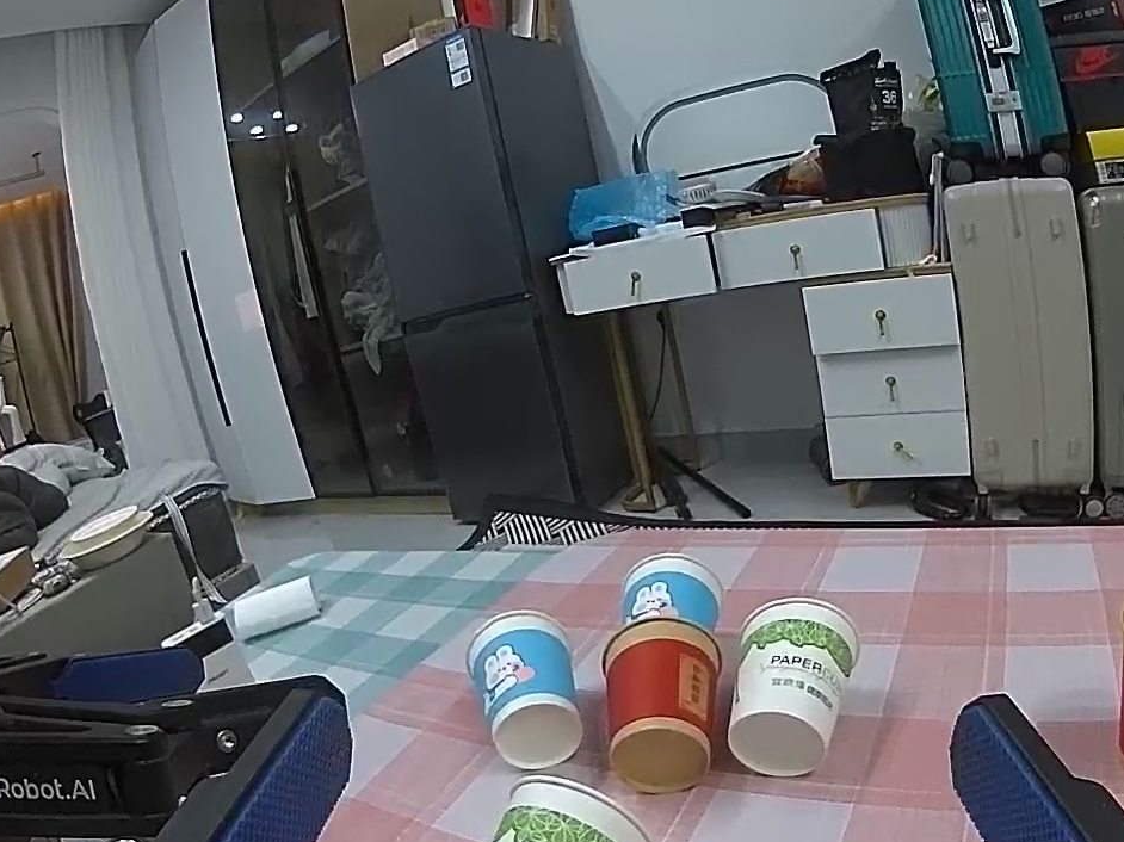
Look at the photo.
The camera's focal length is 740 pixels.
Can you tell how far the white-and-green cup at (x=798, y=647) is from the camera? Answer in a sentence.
It's roughly 15.4 inches from the lens.
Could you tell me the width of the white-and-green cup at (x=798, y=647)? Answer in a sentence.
I'd estimate 2.3 inches.
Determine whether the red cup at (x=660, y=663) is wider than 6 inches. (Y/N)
N
